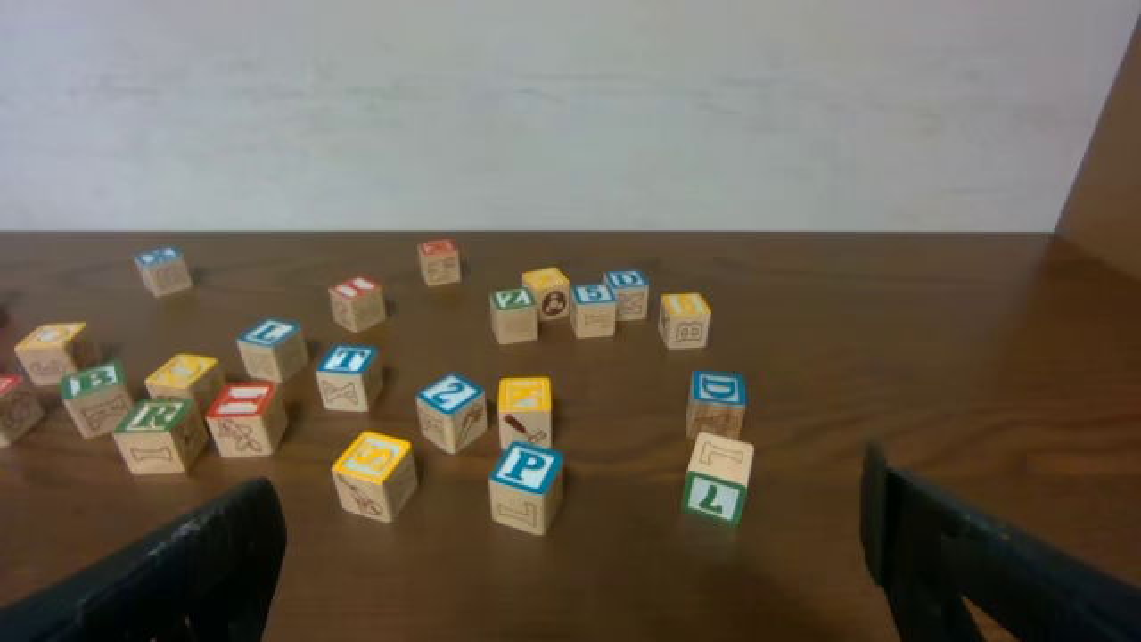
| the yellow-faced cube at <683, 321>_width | 3.5 centimetres |
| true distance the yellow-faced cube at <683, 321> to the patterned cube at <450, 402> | 18.6 centimetres |
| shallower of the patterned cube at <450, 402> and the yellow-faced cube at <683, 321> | the patterned cube |
